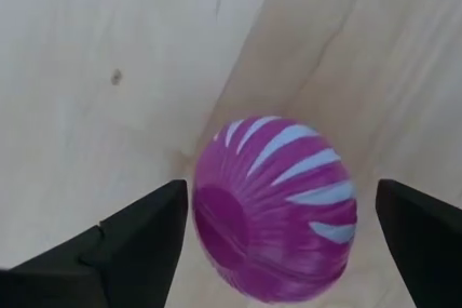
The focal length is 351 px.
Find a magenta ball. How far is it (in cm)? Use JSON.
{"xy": [274, 207], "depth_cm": 9.1}
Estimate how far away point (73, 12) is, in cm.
12.5
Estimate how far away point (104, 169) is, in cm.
13.8
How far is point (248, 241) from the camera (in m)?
0.09
